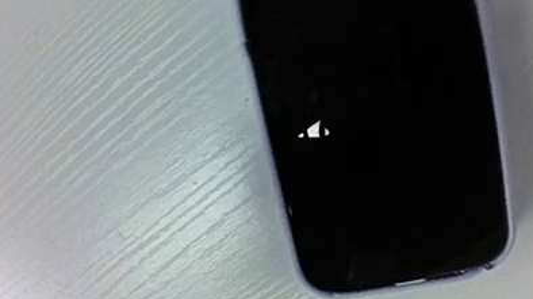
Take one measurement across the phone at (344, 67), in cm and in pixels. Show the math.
Physical size: about 7.0 cm
Edge pixels: (256, 81), (483, 47)
Size in the image = sqrt((483 - 256)^2 + (81 - 47)^2) = 230 px
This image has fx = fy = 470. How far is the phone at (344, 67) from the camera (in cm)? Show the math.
Depth = focal length * physical size / size in the image = 470 * 7.0 / 230 = 14.3 cm
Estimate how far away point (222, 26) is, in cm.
15.0
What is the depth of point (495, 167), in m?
0.14
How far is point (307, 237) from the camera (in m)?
0.14
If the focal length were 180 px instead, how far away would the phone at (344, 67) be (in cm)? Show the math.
Depth = focal length * physical size / size in the image = 180 * 7.0 / 230 = 5.5 cm
